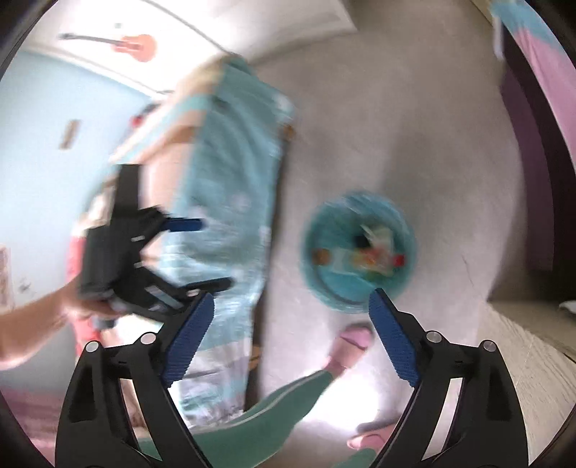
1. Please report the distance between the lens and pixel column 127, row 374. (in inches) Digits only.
2.3
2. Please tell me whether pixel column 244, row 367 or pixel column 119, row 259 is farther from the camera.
pixel column 244, row 367
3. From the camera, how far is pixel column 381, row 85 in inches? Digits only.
27.1
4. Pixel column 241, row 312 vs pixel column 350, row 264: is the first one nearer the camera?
No.
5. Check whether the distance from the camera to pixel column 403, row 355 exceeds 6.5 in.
No.
